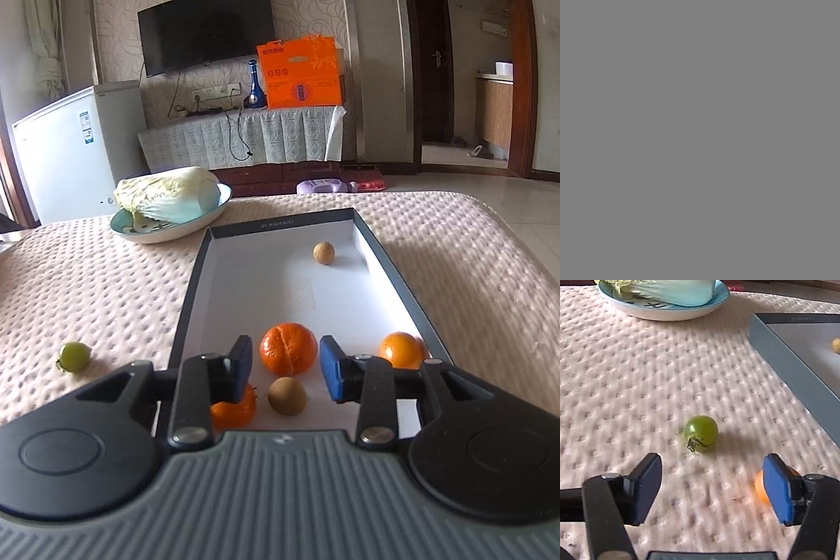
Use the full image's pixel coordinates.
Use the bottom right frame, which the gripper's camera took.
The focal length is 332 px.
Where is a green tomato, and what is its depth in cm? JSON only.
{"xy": [701, 433], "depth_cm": 25.9}
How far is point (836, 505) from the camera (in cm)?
8.6
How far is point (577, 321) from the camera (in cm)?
42.5
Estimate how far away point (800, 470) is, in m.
0.265
